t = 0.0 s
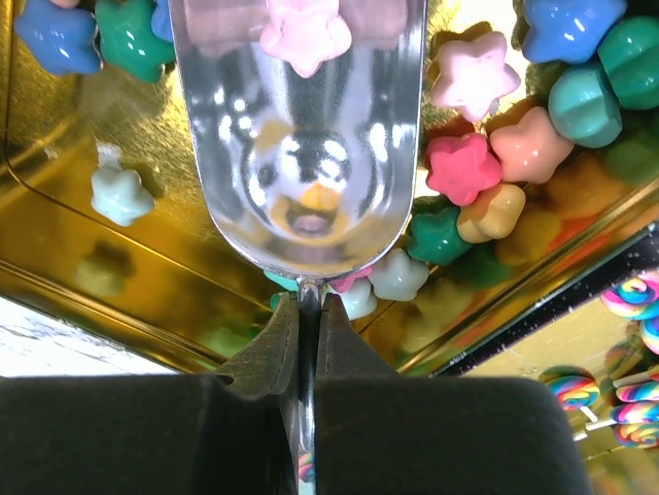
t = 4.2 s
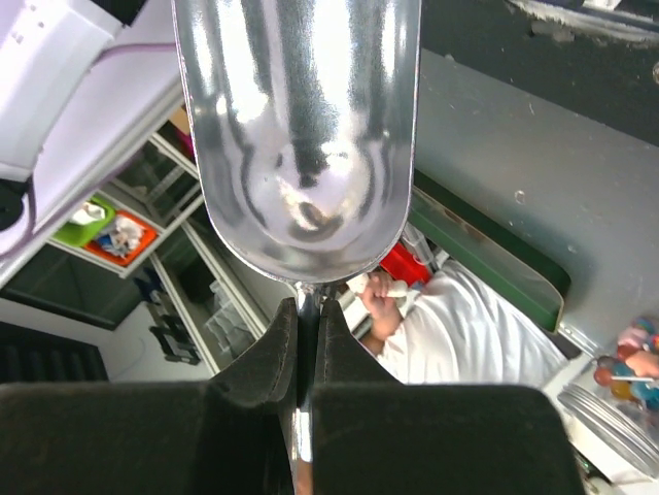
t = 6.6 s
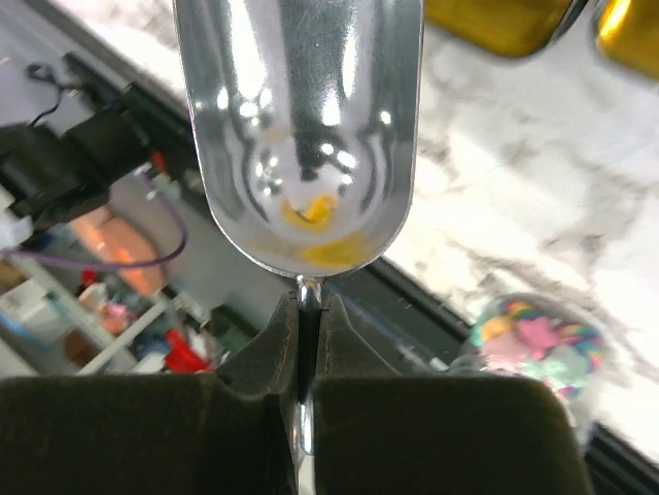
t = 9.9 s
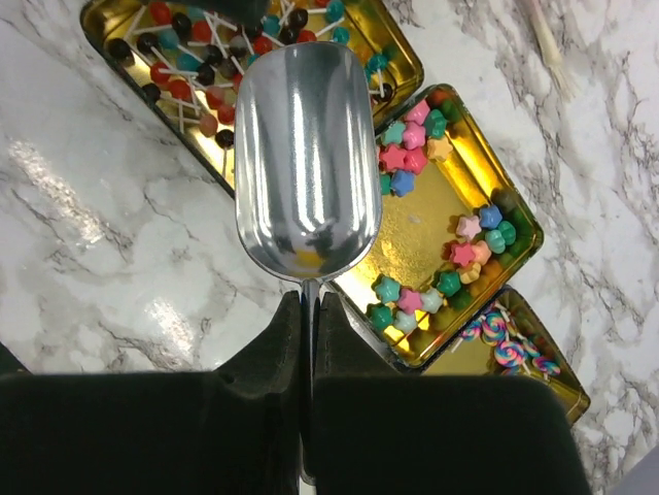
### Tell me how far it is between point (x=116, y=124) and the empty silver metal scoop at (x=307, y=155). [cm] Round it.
Approx. 25 centimetres

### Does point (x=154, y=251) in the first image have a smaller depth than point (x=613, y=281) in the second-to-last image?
Yep

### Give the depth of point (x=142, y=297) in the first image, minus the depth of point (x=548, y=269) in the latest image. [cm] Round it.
-26 centimetres

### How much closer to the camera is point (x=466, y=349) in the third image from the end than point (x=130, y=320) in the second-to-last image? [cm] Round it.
114 centimetres

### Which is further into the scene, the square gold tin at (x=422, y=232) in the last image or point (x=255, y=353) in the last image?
The square gold tin at (x=422, y=232) in the last image

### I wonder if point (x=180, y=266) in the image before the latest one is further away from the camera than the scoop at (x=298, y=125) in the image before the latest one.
Yep

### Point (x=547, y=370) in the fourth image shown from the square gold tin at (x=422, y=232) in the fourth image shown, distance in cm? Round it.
Approx. 21 centimetres

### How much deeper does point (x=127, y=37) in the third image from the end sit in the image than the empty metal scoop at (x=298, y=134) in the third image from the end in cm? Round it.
Approx. 55 centimetres

